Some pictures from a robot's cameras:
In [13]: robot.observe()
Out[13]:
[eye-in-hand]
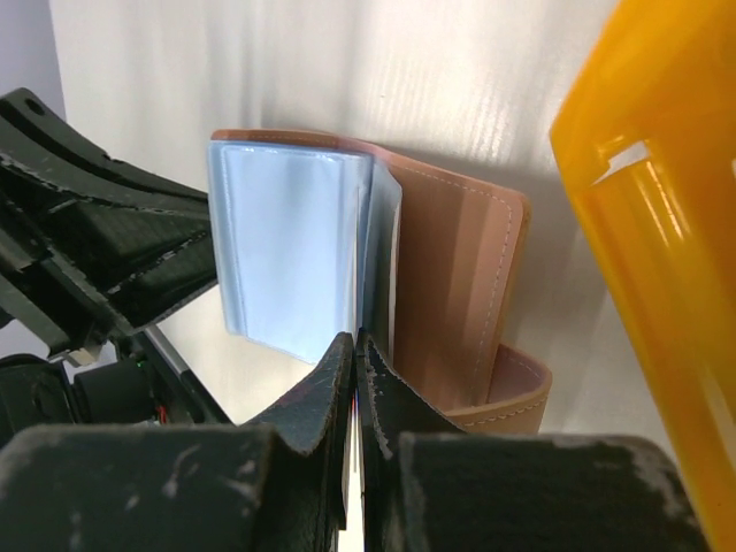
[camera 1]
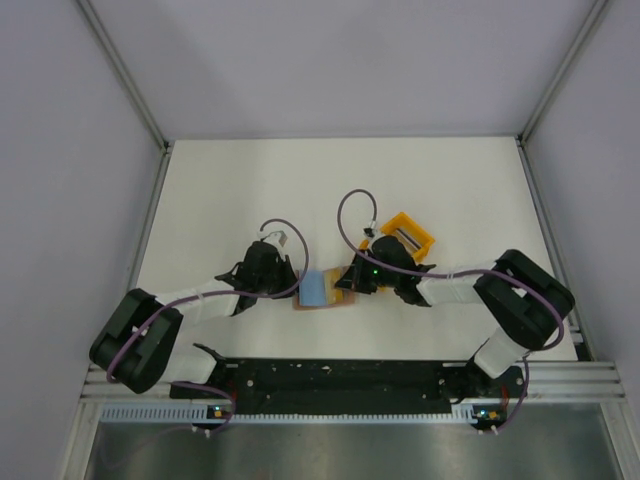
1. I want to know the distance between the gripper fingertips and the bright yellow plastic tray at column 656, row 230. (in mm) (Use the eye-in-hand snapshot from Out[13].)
96 mm.
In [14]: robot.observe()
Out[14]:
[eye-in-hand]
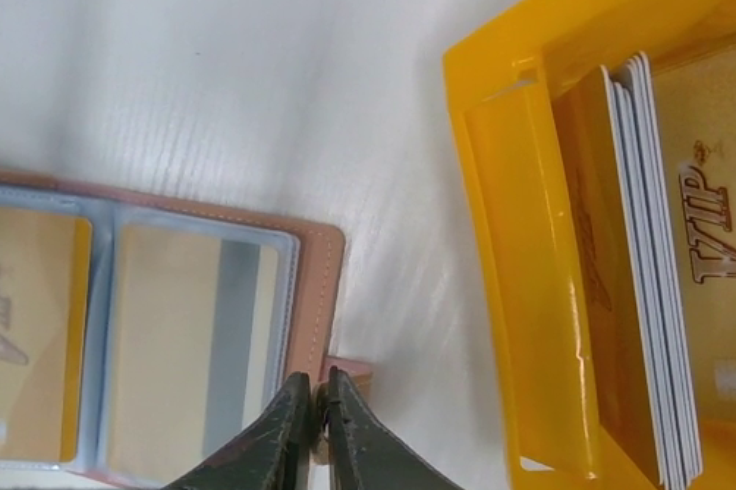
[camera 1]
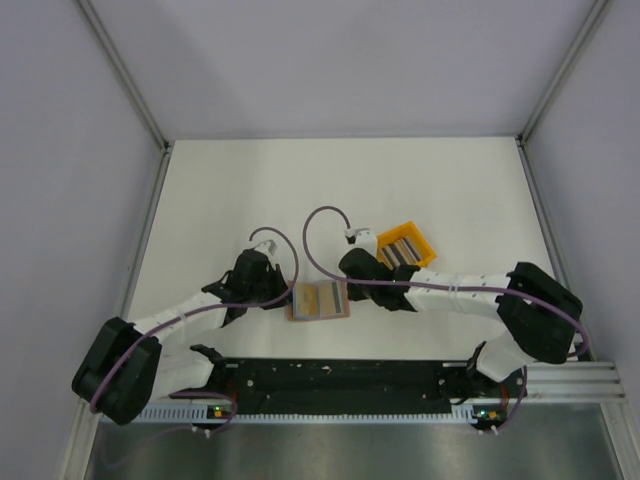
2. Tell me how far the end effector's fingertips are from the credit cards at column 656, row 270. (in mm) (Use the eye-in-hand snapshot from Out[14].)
The credit cards at column 656, row 270 is 81 mm away.
